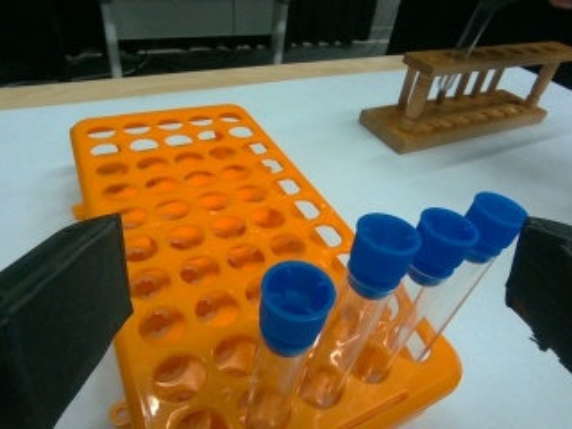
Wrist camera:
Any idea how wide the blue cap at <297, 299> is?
1.4 centimeters
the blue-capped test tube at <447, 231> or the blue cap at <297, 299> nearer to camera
the blue cap
